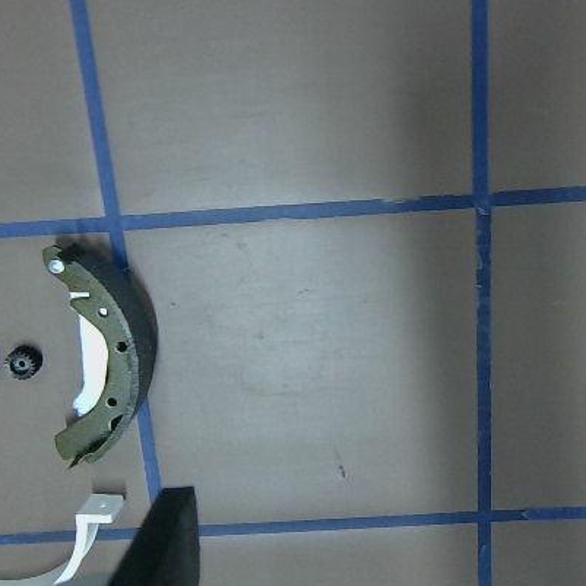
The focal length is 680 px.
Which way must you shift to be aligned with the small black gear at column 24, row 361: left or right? Hmm, left.
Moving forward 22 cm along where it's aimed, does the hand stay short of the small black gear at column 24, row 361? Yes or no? Yes
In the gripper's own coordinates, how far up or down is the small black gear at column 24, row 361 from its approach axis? Go 4.9 cm down.
